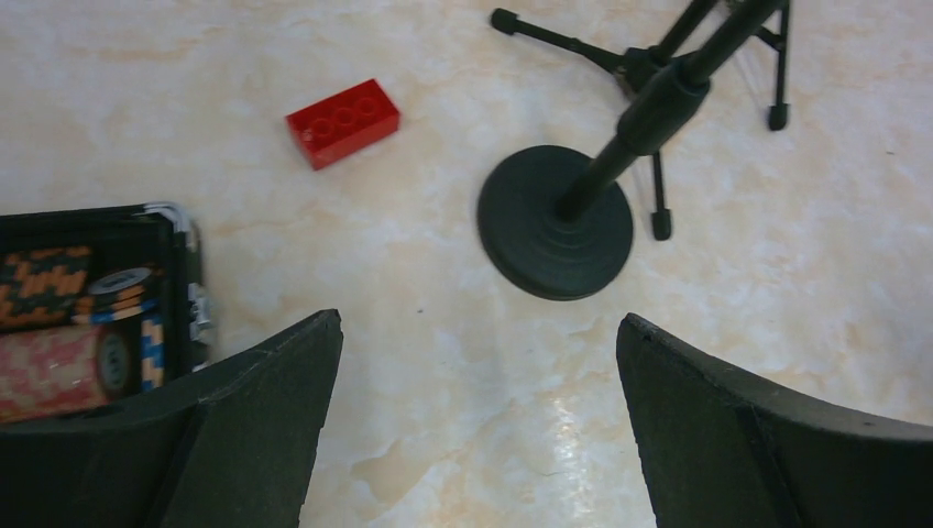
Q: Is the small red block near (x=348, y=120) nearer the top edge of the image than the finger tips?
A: yes
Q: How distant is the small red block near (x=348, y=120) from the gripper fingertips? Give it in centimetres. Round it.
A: 20
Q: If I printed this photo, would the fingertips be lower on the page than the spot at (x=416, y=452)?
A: no
